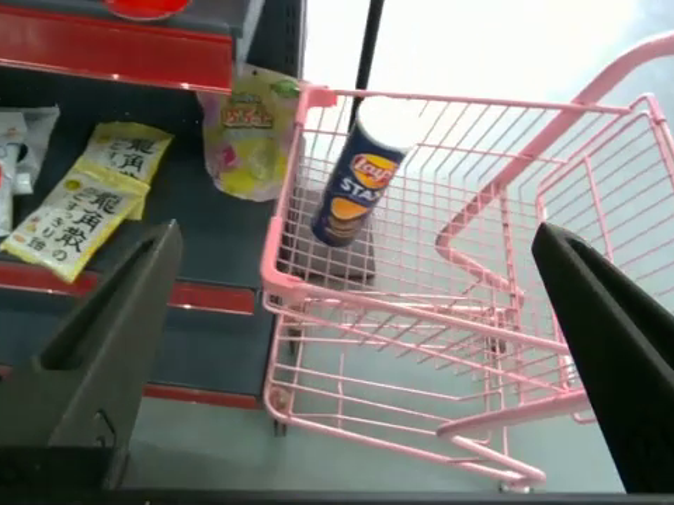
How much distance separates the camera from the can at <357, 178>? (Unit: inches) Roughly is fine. That's 20 inches.
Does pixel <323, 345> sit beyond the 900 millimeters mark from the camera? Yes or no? Yes.
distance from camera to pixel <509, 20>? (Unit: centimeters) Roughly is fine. 216 centimeters from the camera.
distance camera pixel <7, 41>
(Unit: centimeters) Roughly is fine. 32 centimeters, roughly.
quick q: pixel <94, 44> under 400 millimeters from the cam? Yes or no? Yes.
